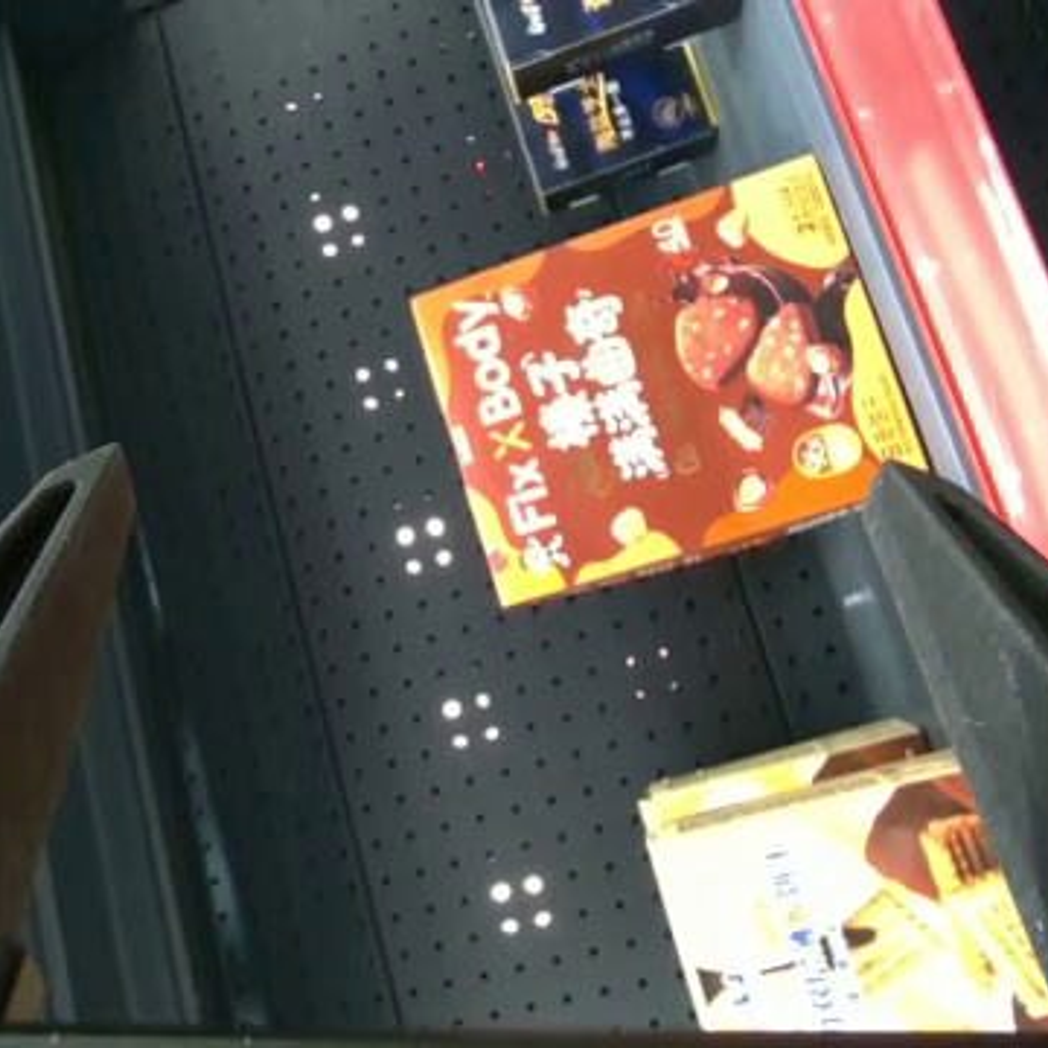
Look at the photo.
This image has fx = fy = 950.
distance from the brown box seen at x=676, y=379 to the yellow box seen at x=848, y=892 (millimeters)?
205 mm.
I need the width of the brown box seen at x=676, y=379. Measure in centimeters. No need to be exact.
17 cm.
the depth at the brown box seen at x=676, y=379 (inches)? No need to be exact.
15 in.
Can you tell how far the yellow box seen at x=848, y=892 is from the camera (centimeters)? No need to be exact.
35 cm.
